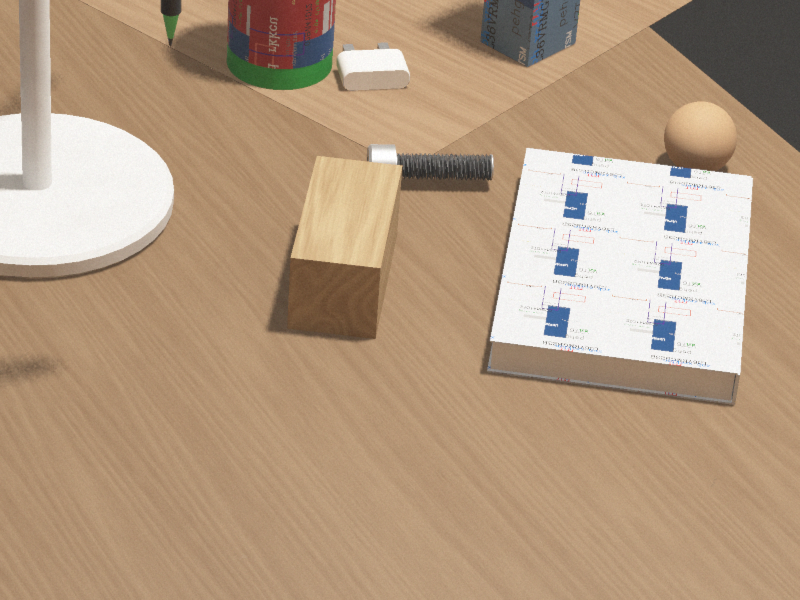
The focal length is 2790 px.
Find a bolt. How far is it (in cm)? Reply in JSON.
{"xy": [434, 164], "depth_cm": 160.9}
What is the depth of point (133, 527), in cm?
135.8
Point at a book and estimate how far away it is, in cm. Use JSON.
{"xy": [625, 277], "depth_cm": 152.0}
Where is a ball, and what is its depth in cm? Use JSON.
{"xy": [700, 137], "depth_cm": 161.9}
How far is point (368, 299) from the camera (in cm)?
148.1
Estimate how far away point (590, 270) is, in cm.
152.4
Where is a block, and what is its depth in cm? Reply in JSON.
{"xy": [344, 247], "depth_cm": 148.2}
